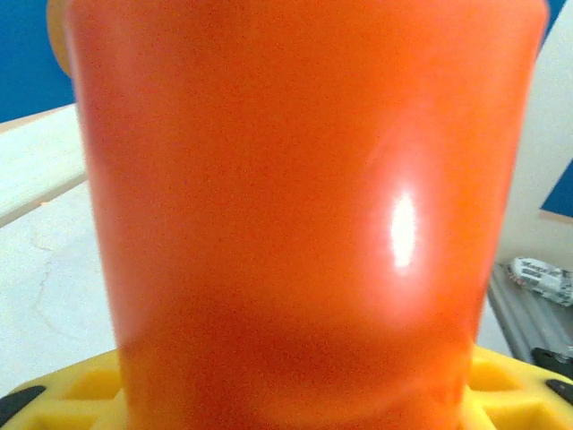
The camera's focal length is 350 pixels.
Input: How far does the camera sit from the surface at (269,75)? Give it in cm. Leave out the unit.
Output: 4.3
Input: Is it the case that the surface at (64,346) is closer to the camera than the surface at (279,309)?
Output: nope
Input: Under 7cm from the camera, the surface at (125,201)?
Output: yep
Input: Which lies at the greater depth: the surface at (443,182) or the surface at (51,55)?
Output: surface at (51,55)
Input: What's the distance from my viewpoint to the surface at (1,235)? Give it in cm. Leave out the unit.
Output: 45.4
